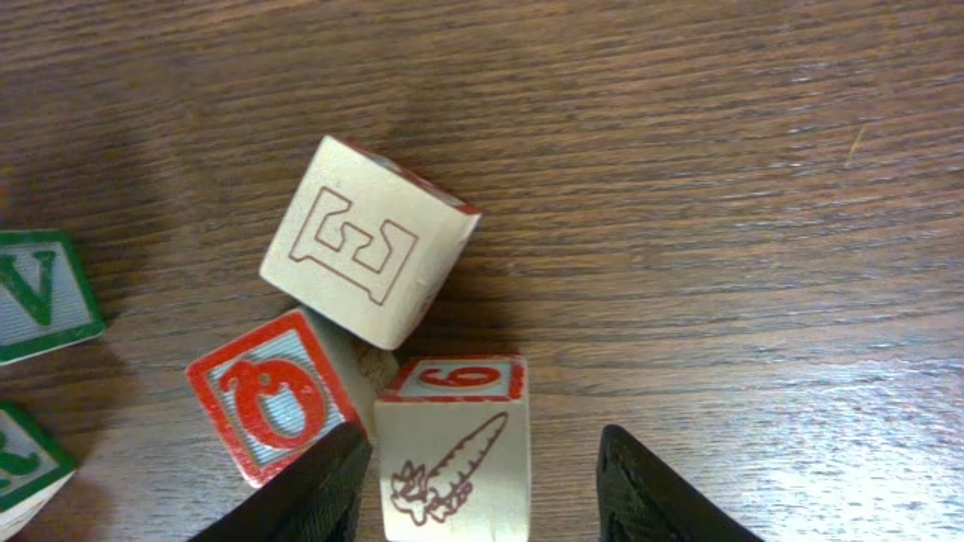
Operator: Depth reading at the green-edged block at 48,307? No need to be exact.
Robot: 121 millimetres from the camera.
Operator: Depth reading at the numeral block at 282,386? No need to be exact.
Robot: 96 millimetres from the camera.
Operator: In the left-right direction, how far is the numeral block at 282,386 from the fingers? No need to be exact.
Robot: It comes to 38 millimetres left.
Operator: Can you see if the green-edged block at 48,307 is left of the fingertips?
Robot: yes
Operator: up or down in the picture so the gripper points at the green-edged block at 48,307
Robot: That's a move up.
